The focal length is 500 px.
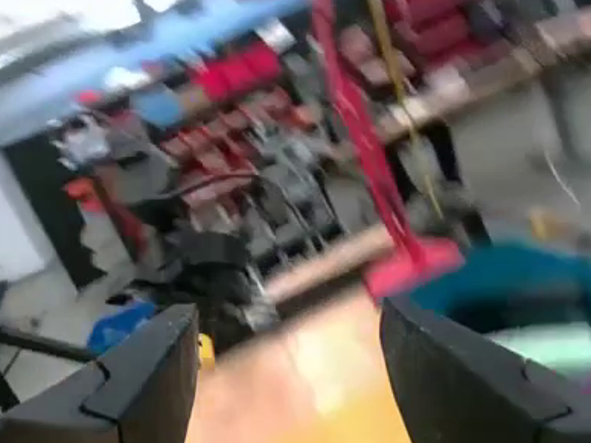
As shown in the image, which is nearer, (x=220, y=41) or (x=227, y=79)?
(x=227, y=79)

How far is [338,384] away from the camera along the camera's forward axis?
0.59 m

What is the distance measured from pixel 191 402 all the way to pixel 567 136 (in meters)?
3.34

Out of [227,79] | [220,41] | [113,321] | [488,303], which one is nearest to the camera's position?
[488,303]

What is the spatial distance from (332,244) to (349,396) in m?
2.02

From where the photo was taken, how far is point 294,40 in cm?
445.2

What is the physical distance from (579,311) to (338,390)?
26.1cm

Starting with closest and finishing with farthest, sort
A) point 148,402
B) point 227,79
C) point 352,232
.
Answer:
point 148,402
point 227,79
point 352,232

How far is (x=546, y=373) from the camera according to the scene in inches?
2.87

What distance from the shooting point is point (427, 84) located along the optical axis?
2.81m

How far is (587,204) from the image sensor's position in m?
2.62

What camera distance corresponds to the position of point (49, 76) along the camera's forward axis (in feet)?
13.40

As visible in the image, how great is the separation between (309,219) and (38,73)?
3.03m

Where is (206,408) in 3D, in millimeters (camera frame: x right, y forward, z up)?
(-121, 652, -254)

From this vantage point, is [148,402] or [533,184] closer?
[148,402]

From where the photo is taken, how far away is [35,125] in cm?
416.3

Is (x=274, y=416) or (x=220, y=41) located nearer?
(x=274, y=416)

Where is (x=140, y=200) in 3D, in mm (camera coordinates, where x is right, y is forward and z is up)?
(-158, 490, 22)

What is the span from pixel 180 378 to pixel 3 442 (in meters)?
0.05

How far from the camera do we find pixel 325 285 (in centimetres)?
83.0

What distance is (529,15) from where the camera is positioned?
4.04 meters

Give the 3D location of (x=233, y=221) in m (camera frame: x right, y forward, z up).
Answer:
(-0.313, 2.454, -0.002)

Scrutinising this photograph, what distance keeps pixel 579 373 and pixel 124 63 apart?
4.38 metres
